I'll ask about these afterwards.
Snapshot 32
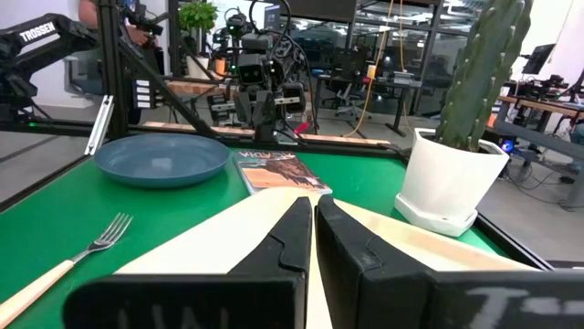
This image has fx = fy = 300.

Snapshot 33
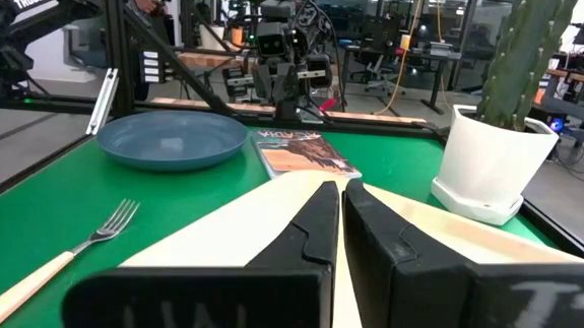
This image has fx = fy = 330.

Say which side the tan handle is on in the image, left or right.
left
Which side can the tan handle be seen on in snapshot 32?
left
